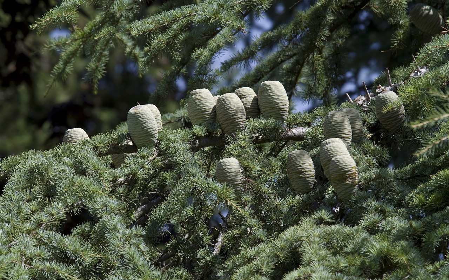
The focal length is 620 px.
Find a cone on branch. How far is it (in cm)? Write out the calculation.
Pixel: (391, 114)
Edge pixels: (383, 91), (396, 131)
Size in pixels = √((396 − 383)² + (131 − 91)²) = 42 px
True size ≈ 8.2 cm
Distance from the camera = focal length × true size ÷ size in pixels = 620 × 8.2 ÷ 42 = 121.0 cm
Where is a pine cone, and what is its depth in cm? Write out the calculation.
Pixel: (142, 126)
Edge pixels: (137, 105), (147, 146)
Size in pixels = √((147 − 137)² + (146 − 105)²) = 42 px
True size ≈ 8.0 cm
Distance from the camera = focal length × true size ÷ size in pixels = 620 × 8.0 ÷ 42 = 118.1 cm
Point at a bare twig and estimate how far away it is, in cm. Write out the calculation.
Pixel: (220, 236)
Edge pixels: (215, 255), (228, 213)
Size in pixels = √((228 − 215)² + (255 − 213)²) = 44 px
True size ≈ 7.8 cm
Distance from the camera = focal length × true size ÷ size in pixels = 620 × 7.8 ÷ 44 = 109.9 cm
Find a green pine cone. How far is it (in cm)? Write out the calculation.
Pixel: (343, 176)
Edge pixels: (339, 155), (347, 199)
Size in pixels = √((347 − 339)² + (199 − 155)²) = 45 px
True size ≈ 7.7 cm
Distance from the camera = focal length × true size ÷ size in pixels = 620 × 7.7 ÷ 45 = 106.1 cm
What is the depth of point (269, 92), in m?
1.222
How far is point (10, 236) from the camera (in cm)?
102.3
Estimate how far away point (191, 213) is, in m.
1.011
